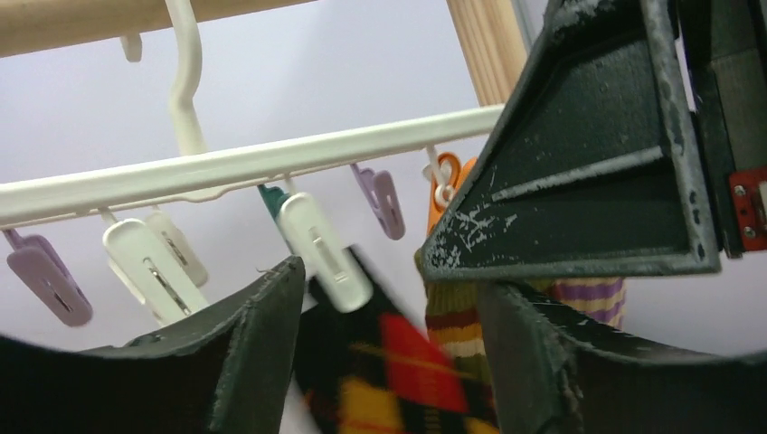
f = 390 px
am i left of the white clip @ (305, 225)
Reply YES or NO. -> NO
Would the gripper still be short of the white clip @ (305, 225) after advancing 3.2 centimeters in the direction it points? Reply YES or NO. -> NO
